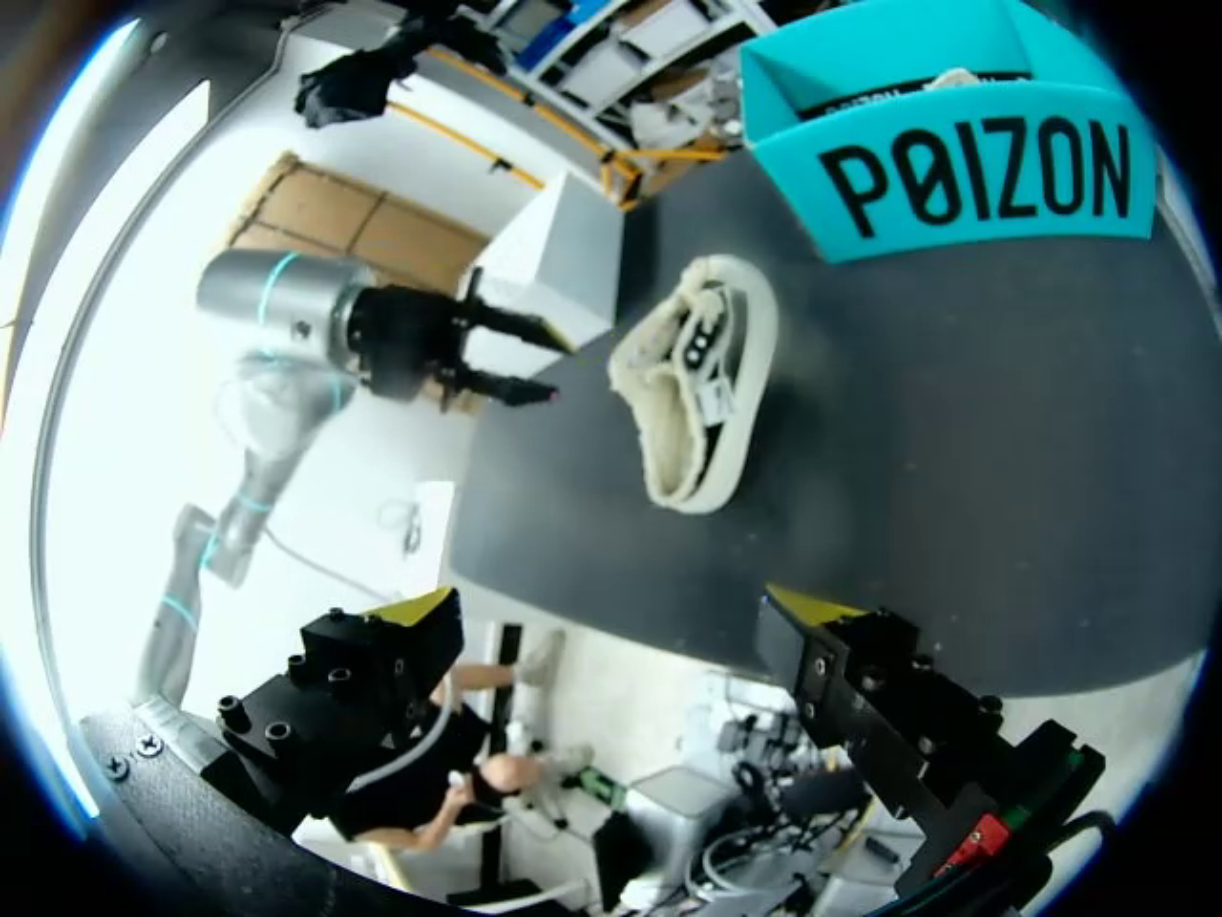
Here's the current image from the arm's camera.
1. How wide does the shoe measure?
14.4 cm
